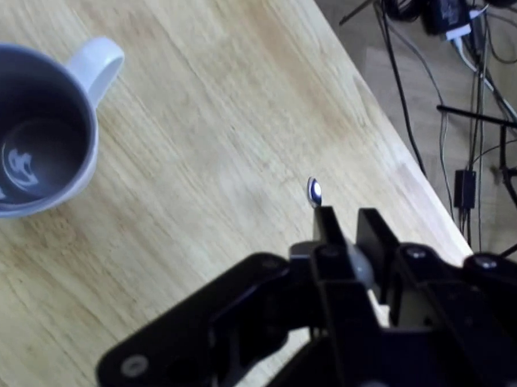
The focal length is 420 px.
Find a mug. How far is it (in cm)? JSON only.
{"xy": [8, 129], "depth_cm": 30.0}
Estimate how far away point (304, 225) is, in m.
0.39
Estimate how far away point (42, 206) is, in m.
0.21
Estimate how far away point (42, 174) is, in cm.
31.6
